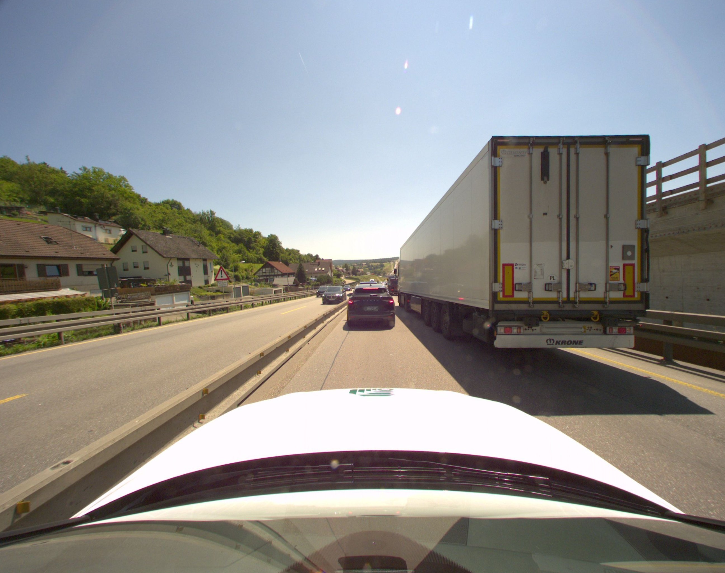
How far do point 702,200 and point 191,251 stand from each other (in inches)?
2524

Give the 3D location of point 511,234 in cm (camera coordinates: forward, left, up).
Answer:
(423, -237, 81)

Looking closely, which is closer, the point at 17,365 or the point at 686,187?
the point at 17,365

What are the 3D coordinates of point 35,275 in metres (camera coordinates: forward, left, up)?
(25.70, 29.92, 1.02)

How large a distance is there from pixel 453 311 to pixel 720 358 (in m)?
4.81

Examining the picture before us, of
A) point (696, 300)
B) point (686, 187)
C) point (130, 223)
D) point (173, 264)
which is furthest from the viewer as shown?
point (130, 223)

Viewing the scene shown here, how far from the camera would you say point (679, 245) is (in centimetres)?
842

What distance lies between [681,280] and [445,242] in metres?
8.58

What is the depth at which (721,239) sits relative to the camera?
7342 millimetres

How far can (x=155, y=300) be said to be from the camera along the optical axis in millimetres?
36704

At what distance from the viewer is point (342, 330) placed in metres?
9.37

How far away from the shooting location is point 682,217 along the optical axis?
7814mm

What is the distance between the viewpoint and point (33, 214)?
70.0 meters

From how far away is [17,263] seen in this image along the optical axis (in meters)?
24.6

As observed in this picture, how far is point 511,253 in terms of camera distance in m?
4.23

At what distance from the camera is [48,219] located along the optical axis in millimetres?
60115

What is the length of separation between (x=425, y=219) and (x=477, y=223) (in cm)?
481

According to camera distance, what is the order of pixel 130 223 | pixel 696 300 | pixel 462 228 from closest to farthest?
1. pixel 462 228
2. pixel 696 300
3. pixel 130 223

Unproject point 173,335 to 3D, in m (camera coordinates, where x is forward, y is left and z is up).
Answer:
(9.64, 6.53, -1.69)

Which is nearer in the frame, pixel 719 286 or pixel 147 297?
pixel 719 286

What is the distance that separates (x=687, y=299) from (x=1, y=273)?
48626mm

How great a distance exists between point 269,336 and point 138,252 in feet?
173

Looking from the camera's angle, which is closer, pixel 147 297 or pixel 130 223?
pixel 147 297
